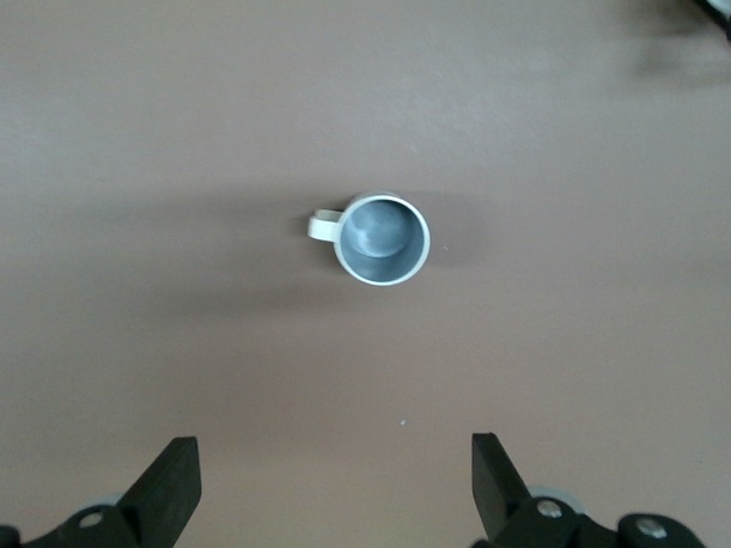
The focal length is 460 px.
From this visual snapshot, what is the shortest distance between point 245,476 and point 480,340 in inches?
13.52

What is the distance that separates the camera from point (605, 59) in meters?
0.456

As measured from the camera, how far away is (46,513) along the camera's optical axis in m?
0.605

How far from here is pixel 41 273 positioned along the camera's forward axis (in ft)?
1.699

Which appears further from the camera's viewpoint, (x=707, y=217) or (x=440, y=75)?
(x=707, y=217)

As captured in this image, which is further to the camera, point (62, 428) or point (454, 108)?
point (62, 428)

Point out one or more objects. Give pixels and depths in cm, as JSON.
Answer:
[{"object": "cup", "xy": [382, 238], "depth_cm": 50.2}]

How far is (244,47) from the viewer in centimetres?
45.5

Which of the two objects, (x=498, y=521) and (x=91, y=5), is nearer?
(x=498, y=521)

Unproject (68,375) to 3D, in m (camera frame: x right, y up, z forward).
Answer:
(-0.356, -0.121, 0.552)

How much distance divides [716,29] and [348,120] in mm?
371

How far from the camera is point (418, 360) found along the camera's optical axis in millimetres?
545

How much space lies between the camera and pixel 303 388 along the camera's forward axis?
555mm

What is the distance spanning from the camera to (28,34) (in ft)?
1.485

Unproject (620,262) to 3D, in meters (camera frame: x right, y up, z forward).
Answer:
(0.285, 0.013, 0.513)

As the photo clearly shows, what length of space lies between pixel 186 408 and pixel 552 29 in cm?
58.2

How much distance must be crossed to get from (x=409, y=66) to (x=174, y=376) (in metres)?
0.437

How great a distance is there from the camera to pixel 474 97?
46.7 cm
